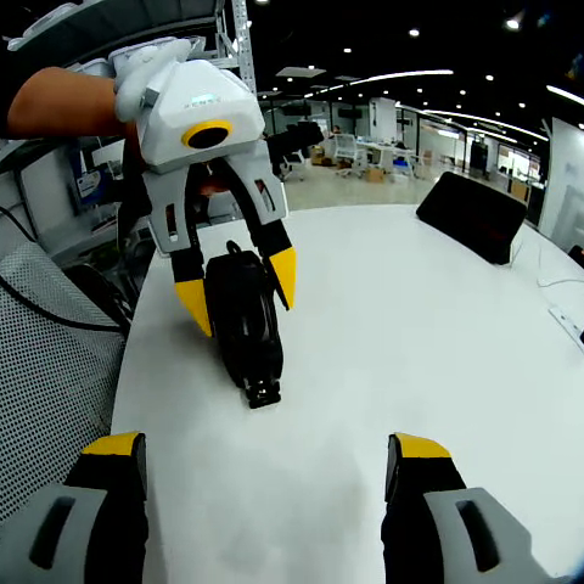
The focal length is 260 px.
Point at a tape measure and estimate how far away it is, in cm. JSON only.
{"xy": [246, 323], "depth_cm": 16.8}
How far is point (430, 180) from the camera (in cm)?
339.8
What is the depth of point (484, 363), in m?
0.18
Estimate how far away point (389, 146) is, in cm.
346.6
